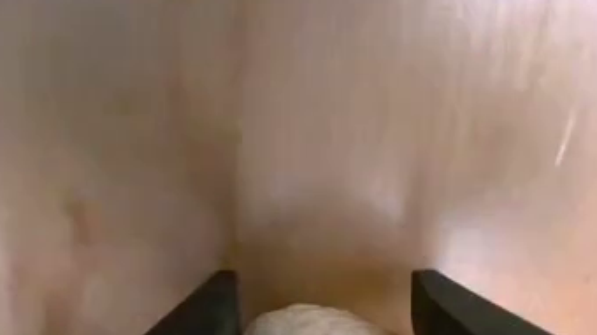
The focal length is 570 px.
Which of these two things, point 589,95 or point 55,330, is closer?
point 589,95

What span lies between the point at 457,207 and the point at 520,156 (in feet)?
0.045

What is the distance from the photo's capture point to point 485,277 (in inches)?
4.30

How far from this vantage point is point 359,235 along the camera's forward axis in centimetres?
10.6

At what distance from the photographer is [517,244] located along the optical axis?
0.106m

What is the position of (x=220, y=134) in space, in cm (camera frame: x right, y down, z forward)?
(-1.4, -0.6, 9.9)

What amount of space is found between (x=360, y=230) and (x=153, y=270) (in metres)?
0.041

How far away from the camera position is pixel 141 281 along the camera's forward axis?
112 mm

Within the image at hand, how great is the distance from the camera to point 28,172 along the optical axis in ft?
0.337

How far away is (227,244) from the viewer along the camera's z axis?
0.107 m

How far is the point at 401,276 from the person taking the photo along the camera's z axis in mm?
109

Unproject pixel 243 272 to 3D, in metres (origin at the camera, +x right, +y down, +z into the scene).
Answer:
(-0.011, 0.021, 0.110)

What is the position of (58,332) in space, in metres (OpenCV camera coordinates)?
(-0.052, 0.036, 0.119)

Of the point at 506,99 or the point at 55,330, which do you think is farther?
the point at 55,330

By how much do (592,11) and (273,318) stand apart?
0.070 metres

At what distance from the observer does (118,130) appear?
0.325 ft

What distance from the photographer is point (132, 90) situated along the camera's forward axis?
3.80 inches

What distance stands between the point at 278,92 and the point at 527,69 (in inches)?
1.59

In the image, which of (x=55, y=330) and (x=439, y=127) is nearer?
(x=439, y=127)
